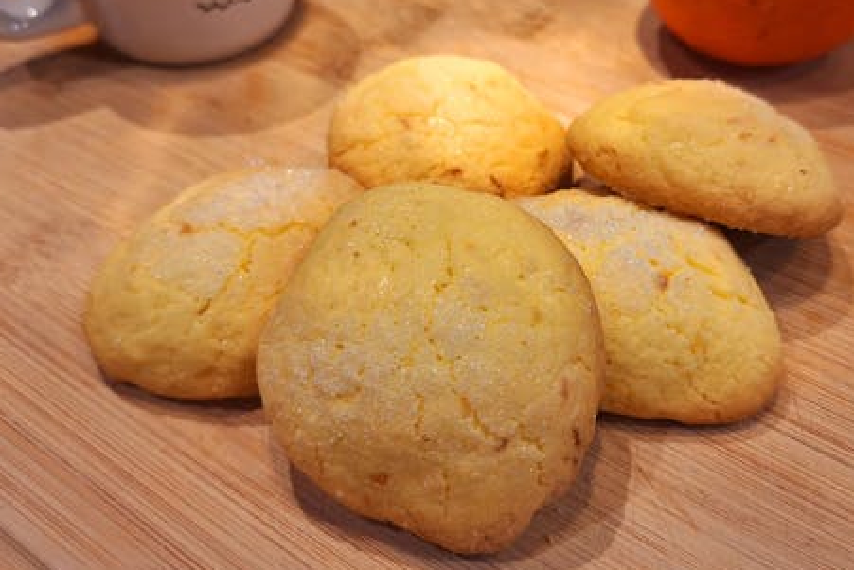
[request] the round cookie at (436, 362) how wide
[cm] Round it. Reply in plain English.
[reply] 6 centimetres
[request] how far away is the round cookie at (436, 362) from the camera in this shot
[cm] Round it. Reply in plain English.
[reply] Its depth is about 24 centimetres.
